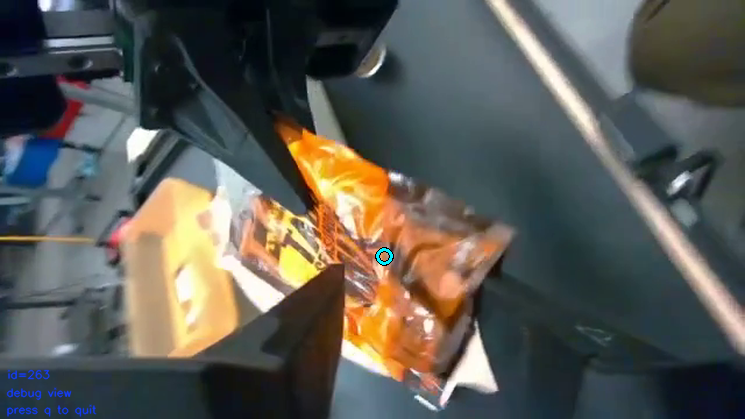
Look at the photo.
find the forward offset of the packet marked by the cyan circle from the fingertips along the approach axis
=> around 1 cm
